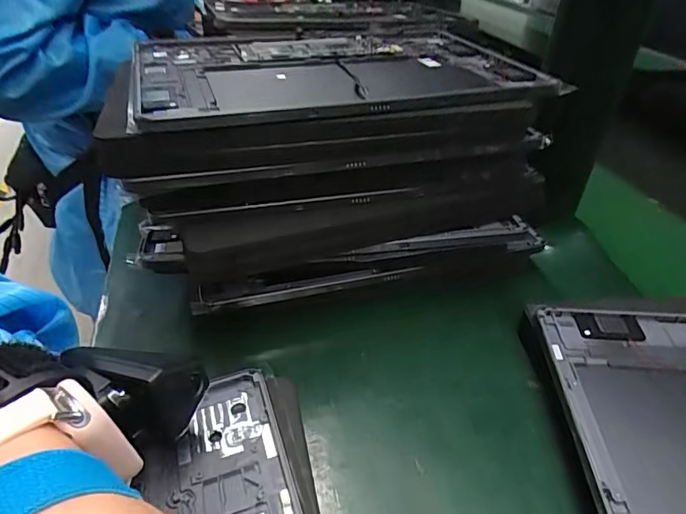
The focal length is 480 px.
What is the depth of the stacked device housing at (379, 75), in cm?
33.1
